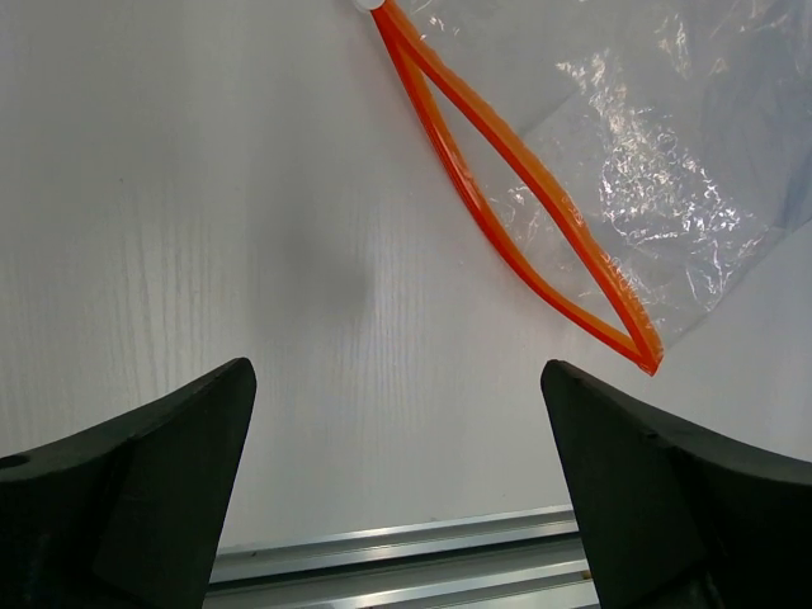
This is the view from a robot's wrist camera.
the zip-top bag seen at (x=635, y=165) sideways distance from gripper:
right 0.141 meters
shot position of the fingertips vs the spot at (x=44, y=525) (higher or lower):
higher
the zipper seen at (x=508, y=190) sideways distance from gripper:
right 0.058 meters
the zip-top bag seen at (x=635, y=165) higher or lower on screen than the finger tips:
higher
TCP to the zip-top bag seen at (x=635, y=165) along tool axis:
0.182 meters
